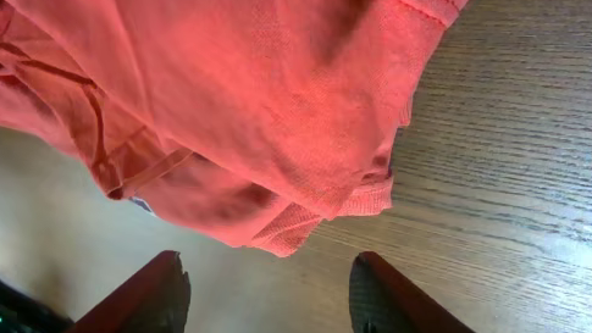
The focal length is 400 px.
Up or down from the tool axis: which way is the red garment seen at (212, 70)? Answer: up
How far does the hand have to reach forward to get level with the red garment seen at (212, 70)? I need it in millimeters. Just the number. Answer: 69
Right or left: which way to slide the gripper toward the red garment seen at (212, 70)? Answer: left
